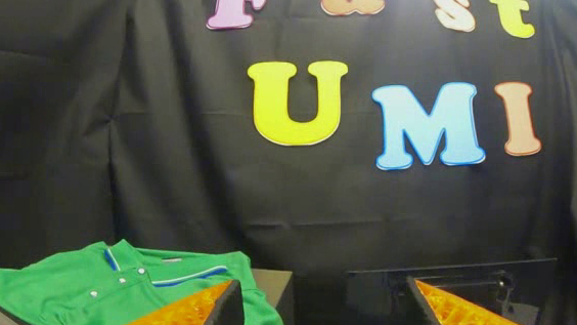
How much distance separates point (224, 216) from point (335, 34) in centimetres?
80.5

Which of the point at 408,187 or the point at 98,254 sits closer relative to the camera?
the point at 98,254

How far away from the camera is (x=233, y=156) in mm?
1059

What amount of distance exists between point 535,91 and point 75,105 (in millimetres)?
1565

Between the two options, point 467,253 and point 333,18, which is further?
point 333,18

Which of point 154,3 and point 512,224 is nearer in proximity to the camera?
point 512,224

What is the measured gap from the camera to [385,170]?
1019 mm

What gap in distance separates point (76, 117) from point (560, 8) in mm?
1908

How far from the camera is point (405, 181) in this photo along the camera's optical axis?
1.004 m

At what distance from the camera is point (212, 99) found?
3.491 feet

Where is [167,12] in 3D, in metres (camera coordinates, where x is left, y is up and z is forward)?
(0.469, 0.623, 1.074)

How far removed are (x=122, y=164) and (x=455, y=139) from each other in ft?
3.572

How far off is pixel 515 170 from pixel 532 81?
1.309 feet

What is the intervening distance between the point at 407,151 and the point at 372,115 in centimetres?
17.4

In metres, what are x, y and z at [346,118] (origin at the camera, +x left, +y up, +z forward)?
(-0.185, 0.163, 1.061)

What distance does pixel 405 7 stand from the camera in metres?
1.048

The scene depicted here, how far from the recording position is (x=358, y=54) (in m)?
1.075

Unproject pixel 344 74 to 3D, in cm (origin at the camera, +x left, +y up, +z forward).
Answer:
(-18.2, 33.9, 107.6)

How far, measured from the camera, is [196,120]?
106.1 cm

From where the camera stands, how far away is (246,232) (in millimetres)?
1053

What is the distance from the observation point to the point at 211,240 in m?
1.058
